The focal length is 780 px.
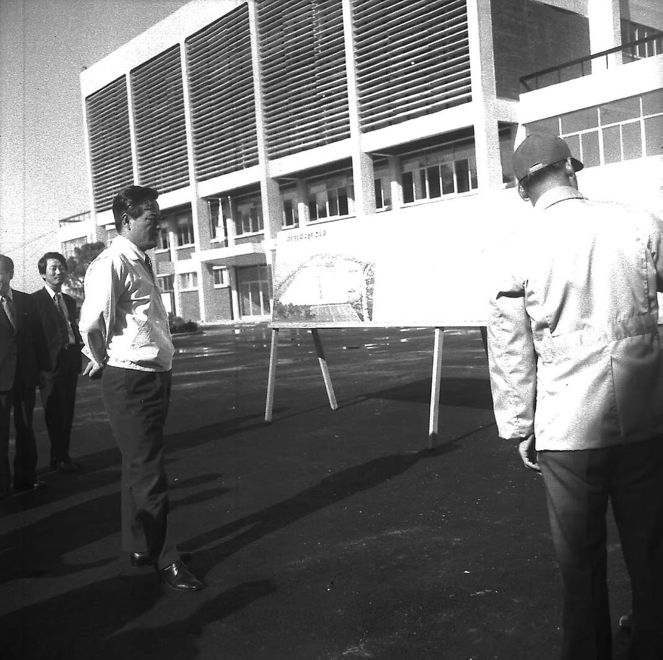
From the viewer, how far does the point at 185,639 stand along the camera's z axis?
10.5ft

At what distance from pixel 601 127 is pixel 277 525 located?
91.4 feet

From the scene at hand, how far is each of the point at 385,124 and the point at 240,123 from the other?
10.1m

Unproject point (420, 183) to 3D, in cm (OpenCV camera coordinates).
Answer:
(413, -680, 3619)

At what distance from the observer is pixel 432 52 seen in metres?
30.5

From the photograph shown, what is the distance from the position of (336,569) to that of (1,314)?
3.54 metres

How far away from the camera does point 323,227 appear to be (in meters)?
8.66

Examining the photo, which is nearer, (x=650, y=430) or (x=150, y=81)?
(x=650, y=430)

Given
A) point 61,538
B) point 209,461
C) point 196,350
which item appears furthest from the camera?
point 196,350

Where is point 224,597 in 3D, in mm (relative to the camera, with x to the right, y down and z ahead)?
(-502, 1255, 3660)

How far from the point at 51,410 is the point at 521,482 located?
3.96 m

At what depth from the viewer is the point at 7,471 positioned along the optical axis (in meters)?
5.89

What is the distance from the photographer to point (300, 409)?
31.0 ft

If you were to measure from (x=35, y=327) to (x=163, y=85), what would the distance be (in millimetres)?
42924

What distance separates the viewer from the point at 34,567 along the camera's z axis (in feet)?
14.0

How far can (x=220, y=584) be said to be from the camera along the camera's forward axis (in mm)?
3850

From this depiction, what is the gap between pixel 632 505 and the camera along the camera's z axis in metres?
2.39

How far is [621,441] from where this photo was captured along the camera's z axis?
234cm

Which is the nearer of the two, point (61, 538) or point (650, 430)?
point (650, 430)

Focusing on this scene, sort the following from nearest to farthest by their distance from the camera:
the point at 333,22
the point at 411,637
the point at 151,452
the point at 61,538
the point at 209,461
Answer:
the point at 411,637 < the point at 151,452 < the point at 61,538 < the point at 209,461 < the point at 333,22

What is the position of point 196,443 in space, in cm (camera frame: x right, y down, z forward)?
(-133, 112, 768)

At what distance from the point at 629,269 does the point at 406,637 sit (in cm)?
169

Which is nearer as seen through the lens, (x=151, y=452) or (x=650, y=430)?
(x=650, y=430)
